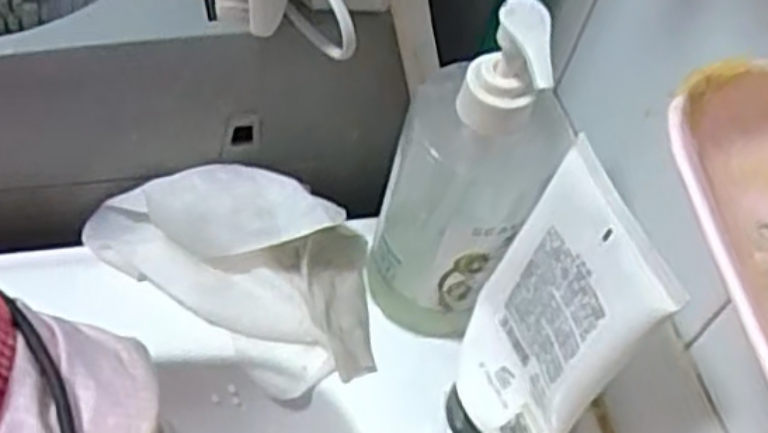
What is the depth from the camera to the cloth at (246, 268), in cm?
49.7
